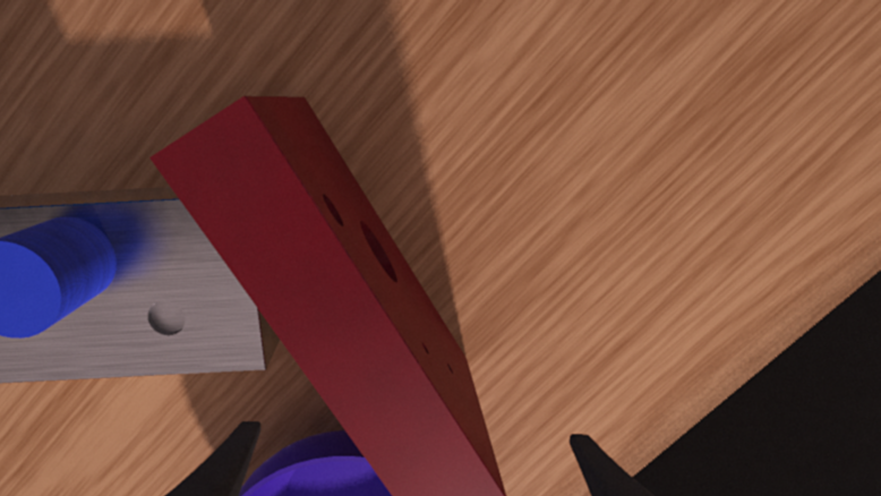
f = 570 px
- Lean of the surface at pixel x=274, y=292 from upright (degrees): 90
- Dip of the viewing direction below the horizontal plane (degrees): 75
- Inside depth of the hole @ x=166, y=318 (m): 0.005
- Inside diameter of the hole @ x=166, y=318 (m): 0.018
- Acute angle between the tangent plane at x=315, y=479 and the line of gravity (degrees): 90
